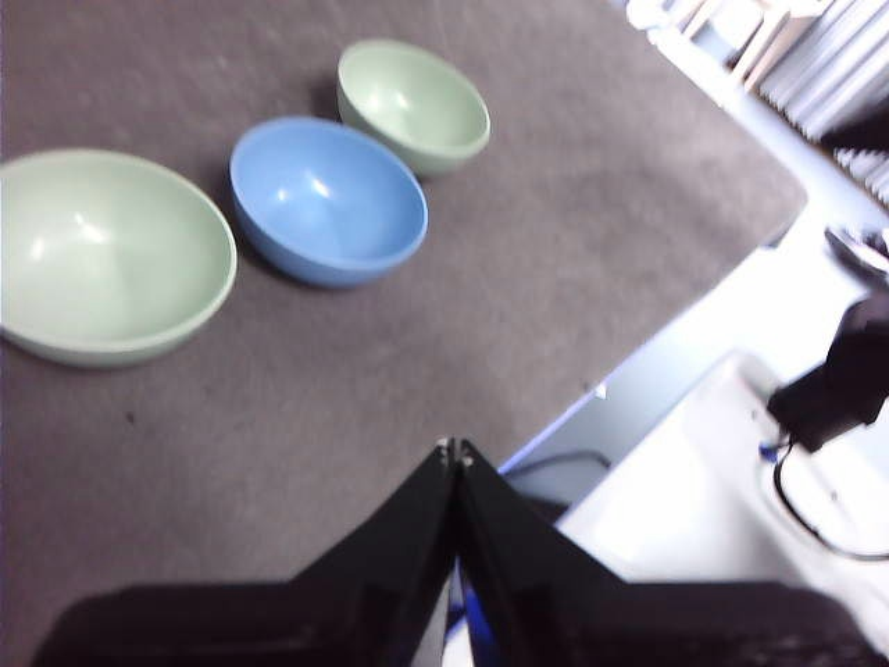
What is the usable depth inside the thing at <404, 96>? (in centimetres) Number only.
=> 5
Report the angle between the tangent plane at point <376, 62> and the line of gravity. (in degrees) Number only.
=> 25
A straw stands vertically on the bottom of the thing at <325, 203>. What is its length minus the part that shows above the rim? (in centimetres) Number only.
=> 5
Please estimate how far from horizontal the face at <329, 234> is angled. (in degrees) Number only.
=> 8
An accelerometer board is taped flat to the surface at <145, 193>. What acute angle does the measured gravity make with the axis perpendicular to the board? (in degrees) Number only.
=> 58
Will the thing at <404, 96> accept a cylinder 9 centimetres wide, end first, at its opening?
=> Yes.
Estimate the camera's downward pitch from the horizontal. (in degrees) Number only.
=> 48
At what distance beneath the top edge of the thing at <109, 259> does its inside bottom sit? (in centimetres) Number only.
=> 5
